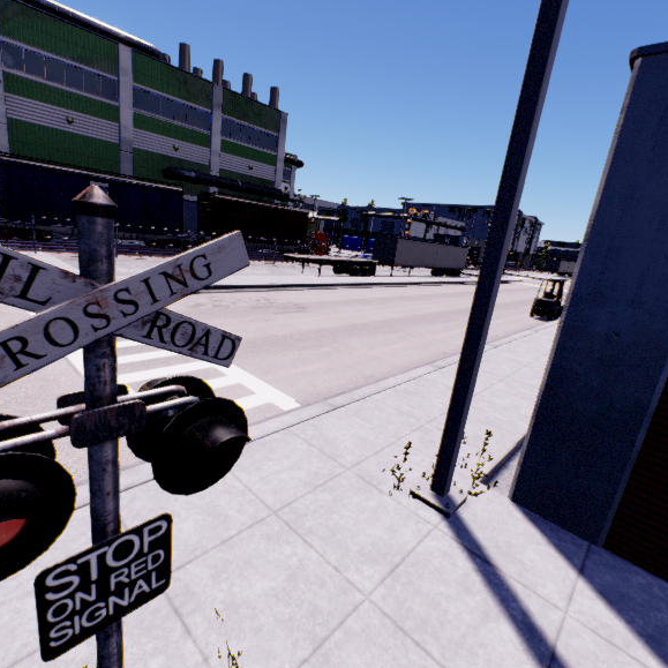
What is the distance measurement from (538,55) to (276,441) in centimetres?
521

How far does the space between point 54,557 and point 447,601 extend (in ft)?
11.2

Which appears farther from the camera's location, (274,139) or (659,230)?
(274,139)

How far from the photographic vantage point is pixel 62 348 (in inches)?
42.6

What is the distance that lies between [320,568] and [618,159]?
4832 mm

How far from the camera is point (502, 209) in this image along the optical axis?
3699 millimetres

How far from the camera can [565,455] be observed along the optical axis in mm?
4289

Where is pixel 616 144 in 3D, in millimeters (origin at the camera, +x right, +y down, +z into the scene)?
(2751, -1849, 3695)

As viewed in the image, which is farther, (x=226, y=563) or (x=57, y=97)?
(x=57, y=97)

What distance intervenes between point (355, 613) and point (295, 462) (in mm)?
2053

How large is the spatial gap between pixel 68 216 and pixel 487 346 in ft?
87.4

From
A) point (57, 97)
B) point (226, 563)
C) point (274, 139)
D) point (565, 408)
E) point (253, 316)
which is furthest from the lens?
point (274, 139)

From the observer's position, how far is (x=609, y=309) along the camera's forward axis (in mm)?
3878

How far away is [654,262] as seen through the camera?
3.61 metres

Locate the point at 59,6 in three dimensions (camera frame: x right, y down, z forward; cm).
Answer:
(-1920, -2289, 2489)

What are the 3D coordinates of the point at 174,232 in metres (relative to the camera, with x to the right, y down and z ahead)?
(-12.86, -8.18, 29.19)

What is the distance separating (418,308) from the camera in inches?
777

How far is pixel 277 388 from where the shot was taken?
769cm

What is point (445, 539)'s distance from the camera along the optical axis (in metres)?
3.97

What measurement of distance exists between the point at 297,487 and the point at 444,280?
33.5 m

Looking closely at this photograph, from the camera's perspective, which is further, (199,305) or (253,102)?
(253,102)

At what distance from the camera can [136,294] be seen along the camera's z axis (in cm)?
120

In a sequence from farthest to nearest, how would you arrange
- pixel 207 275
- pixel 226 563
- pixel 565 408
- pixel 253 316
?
pixel 253 316 > pixel 565 408 > pixel 226 563 > pixel 207 275
